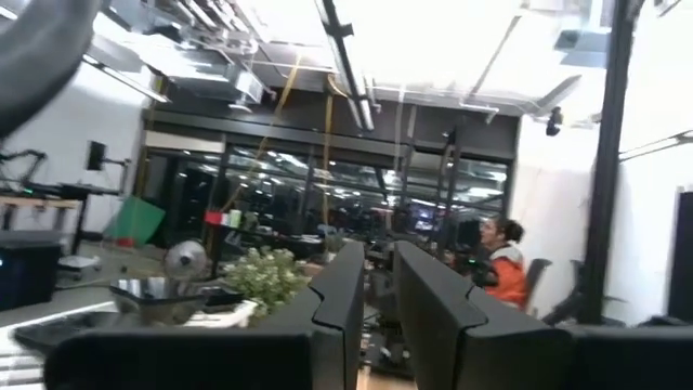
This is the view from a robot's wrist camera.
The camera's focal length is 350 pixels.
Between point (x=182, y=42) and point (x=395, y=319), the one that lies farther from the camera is point (x=182, y=42).
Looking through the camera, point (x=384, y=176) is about 4.39 metres away.
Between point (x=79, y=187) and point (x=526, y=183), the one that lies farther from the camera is point (x=526, y=183).
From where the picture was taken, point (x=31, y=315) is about 2.53 metres away.
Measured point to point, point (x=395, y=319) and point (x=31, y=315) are 3.05 metres apart.
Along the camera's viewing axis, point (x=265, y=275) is 0.62 metres out.
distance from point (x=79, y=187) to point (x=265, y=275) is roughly 3.52 metres
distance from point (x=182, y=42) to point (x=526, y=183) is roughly 4.01 metres
